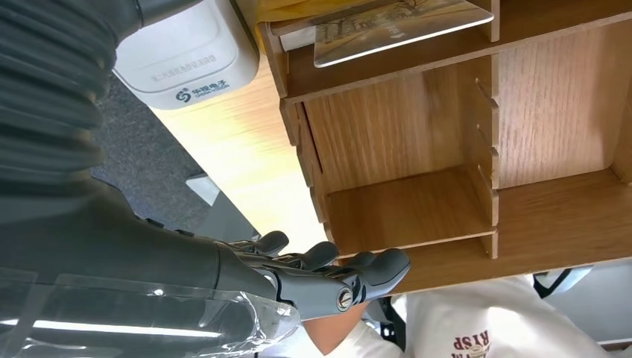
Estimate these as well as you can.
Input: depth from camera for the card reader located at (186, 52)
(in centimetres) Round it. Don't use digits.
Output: Nineteen centimetres
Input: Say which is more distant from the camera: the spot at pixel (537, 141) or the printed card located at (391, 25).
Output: The spot at pixel (537, 141)
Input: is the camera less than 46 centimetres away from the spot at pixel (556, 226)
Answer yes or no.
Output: Yes
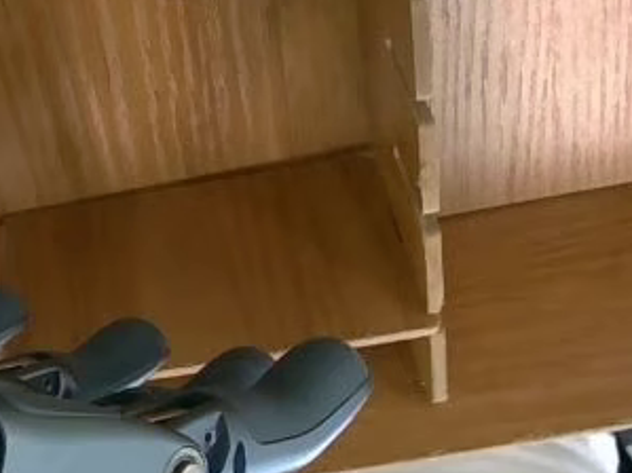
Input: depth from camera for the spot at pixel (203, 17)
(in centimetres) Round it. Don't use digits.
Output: Twenty-one centimetres
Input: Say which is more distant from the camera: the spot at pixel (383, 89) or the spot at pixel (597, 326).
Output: The spot at pixel (597, 326)
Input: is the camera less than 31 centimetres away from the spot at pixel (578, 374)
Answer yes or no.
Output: Yes
